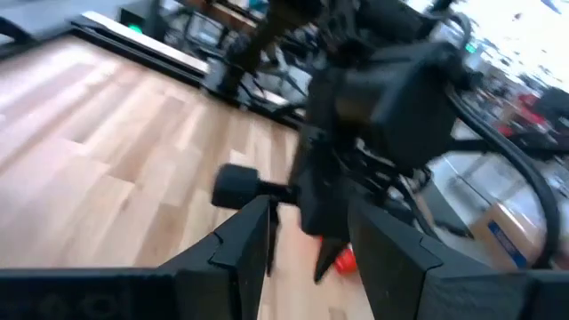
Input: is point (350,101) more distant from the lens than point (503,60)
Write 1 for yes and 0 for no.
Output: 0
Input: Is the gap between the camera and point (300,160) smaller than 20 cm? Write 1 for yes and 0 for no.
Output: 0
Input: quick q: point (494,248) farther from cam than point (286,269)? Write 1 for yes and 0 for no.
Output: 1
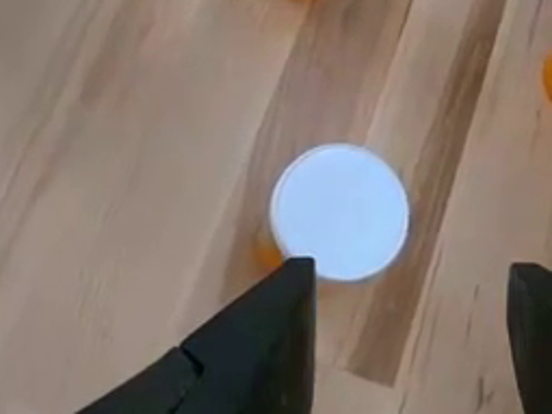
Input: Is the gap between the camera and point (503,324) smaller than 20 cm? Write 1 for yes and 0 for no.
Output: 0
